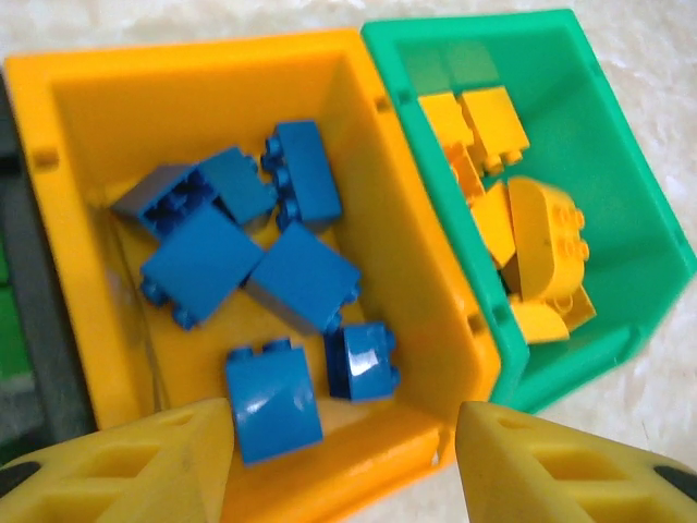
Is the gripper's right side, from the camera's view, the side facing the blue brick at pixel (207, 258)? No.
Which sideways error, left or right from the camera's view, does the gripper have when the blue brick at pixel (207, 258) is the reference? Right.
